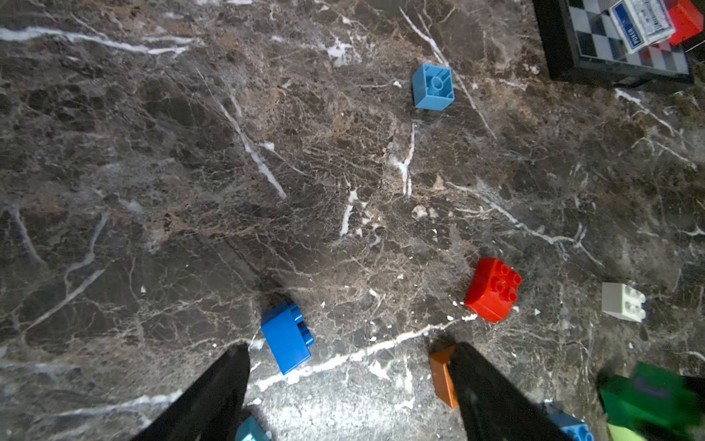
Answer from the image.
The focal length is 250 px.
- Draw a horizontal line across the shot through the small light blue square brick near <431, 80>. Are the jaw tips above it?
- No.
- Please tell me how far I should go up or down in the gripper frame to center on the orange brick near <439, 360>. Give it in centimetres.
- In gripper coordinates, the vertical correction needed to align with the orange brick near <439, 360> is 10.5 cm down.
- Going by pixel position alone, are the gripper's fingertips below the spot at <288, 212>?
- Yes.
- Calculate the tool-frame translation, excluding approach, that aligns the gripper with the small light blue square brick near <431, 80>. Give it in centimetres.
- The in-plane displacement from the gripper axis to the small light blue square brick near <431, 80> amounts to 8.1 cm right and 8.8 cm up.
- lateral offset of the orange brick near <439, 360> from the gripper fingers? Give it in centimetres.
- Roughly 7.7 cm right for the orange brick near <439, 360>.
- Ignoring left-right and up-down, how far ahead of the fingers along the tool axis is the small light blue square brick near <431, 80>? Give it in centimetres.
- Around 19.9 cm to go.
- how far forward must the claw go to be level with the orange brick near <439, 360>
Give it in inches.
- 2.7 in or so.
